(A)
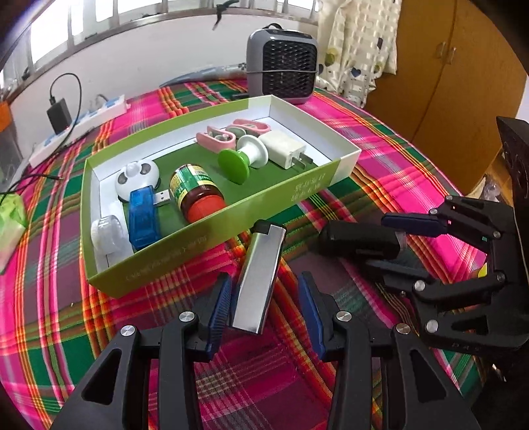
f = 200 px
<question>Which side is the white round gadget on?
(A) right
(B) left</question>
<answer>(B) left</answer>
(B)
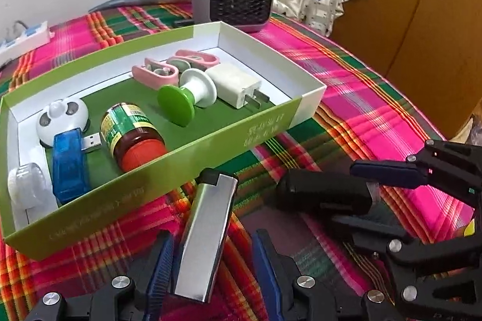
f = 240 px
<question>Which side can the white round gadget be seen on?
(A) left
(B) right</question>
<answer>(A) left</answer>
